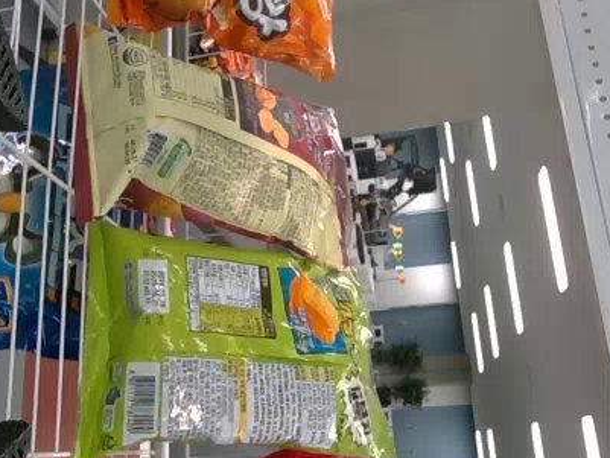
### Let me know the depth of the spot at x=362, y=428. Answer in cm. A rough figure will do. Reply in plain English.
The distance between the lens and the spot at x=362, y=428 is 43cm.

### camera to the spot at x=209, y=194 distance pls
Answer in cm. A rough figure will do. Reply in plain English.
The spot at x=209, y=194 sits 42cm from the camera.

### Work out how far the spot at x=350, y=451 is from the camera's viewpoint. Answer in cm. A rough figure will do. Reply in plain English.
The z-distance from the camera to the spot at x=350, y=451 is 42cm.

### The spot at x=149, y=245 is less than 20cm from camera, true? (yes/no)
no

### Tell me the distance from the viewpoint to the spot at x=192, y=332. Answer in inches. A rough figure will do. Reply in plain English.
The spot at x=192, y=332 is at a depth of 15in.

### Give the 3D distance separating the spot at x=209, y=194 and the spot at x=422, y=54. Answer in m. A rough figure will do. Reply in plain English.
The actual distance between the spot at x=209, y=194 and the spot at x=422, y=54 is close to 1.86m.

